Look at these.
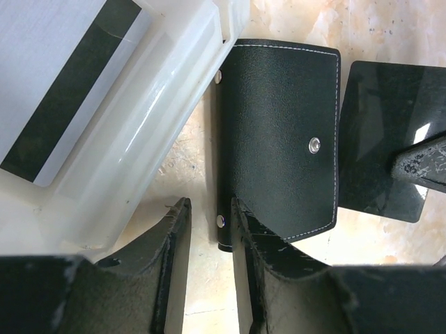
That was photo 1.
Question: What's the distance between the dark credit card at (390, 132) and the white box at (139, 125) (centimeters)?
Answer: It comes to 14.0 cm.

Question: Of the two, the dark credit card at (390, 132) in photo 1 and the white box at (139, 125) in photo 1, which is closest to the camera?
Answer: Closer: the white box

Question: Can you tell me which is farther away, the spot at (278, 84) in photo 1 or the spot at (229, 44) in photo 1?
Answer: That's the spot at (278, 84) in photo 1.

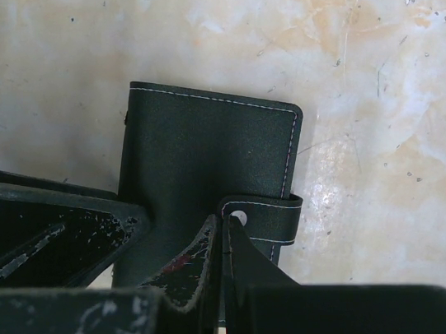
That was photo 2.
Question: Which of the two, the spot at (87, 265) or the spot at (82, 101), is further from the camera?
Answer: It would be the spot at (82, 101).

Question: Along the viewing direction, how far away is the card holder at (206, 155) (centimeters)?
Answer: It's about 16.2 cm away.

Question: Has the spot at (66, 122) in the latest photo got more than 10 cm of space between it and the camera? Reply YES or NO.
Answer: YES

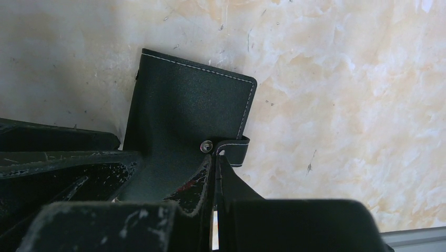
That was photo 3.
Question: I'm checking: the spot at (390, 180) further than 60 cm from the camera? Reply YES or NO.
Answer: NO

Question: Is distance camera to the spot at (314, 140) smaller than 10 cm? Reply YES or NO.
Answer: NO

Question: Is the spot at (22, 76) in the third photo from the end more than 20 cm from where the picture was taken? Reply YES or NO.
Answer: NO

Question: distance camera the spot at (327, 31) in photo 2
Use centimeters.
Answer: Maybe 16.5 cm.

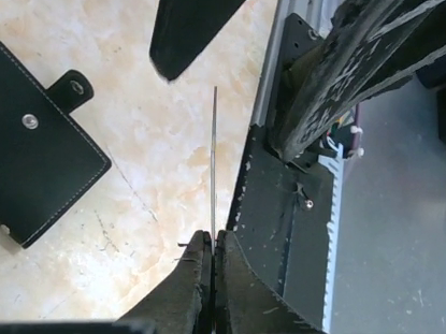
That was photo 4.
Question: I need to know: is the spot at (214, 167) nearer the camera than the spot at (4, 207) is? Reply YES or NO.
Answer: NO

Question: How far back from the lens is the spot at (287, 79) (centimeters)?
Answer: I'd estimate 48.4 cm.

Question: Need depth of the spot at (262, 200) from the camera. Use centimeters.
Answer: The depth is 41.7 cm.

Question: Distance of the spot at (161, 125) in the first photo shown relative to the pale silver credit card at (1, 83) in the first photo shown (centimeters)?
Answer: roughly 6.2 cm

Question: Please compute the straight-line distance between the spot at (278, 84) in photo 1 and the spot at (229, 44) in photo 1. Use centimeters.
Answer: Best guess: 4.0 cm.

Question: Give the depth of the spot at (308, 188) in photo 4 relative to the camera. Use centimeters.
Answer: That's 46.0 cm.

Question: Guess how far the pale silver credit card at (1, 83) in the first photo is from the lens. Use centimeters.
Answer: Roughly 10.5 cm.

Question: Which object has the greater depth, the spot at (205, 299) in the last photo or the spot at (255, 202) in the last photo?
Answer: Farther: the spot at (255, 202) in the last photo

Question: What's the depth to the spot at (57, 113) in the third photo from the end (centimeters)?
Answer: 17.3 cm from the camera.

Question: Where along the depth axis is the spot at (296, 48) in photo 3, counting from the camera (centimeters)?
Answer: It's about 17.3 cm away.

